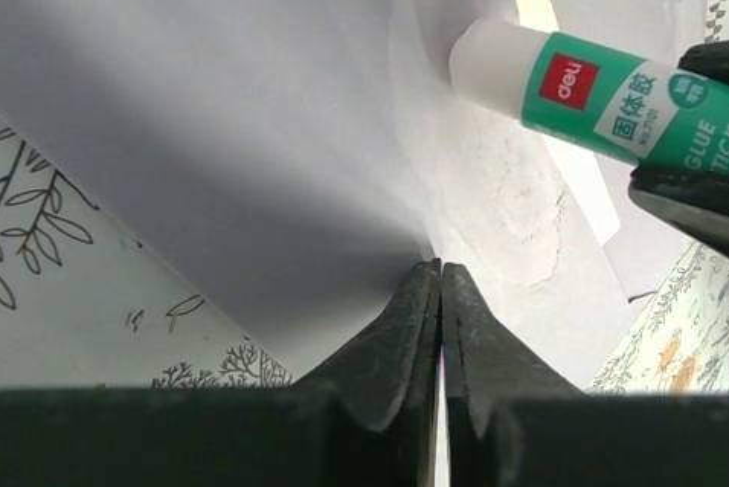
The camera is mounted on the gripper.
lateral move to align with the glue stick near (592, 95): right: 2.8 cm
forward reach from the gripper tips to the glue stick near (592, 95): 0.6 cm
